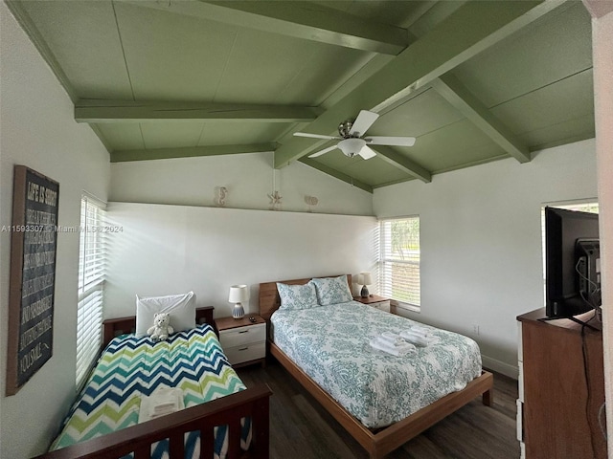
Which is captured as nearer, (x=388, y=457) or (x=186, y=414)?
(x=186, y=414)

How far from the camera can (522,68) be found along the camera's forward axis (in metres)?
1.92

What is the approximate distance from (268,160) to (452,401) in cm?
351

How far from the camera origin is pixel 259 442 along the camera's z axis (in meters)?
1.50

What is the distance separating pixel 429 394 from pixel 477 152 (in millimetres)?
2640

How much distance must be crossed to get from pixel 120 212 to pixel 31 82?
6.51ft

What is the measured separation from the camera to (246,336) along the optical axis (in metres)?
3.16

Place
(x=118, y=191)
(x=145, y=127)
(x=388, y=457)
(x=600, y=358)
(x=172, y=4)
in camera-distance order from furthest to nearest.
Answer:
1. (x=118, y=191)
2. (x=145, y=127)
3. (x=388, y=457)
4. (x=172, y=4)
5. (x=600, y=358)

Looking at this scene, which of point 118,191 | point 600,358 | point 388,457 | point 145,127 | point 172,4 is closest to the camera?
point 600,358

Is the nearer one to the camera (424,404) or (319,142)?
(424,404)

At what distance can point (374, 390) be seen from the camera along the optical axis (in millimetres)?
1832

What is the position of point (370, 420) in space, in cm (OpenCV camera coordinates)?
(43, 130, 180)

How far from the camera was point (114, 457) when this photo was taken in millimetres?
1139

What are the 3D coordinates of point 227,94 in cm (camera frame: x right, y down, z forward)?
(-65, -111, 217)

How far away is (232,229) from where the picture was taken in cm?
357

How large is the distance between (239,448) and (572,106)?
347 cm

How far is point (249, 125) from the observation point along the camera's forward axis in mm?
3023

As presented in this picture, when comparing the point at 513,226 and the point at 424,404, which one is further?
the point at 513,226

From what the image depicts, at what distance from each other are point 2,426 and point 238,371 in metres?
2.37

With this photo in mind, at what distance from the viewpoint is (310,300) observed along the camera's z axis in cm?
366

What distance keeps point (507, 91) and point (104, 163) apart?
12.5 feet

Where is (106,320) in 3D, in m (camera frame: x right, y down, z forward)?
(-2.09, 0.96, 2.77)

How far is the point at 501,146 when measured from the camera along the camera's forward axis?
2.72 m
